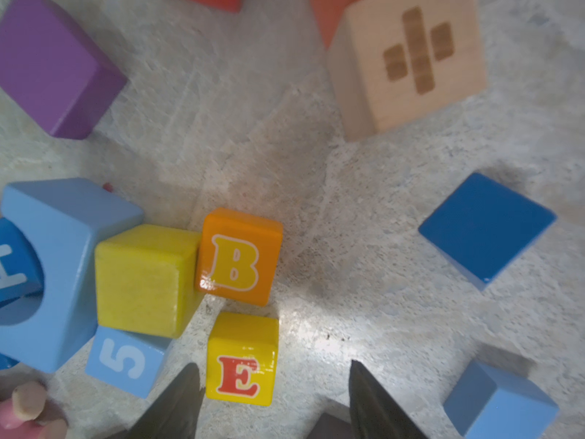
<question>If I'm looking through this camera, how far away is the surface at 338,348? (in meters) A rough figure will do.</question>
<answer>0.11 m</answer>
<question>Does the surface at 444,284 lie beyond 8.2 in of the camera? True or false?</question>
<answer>false</answer>
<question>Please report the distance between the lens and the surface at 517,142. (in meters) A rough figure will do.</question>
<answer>0.10 m</answer>
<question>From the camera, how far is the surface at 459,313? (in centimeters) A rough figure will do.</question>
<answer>11 cm</answer>
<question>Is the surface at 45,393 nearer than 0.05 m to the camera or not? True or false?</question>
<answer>false</answer>
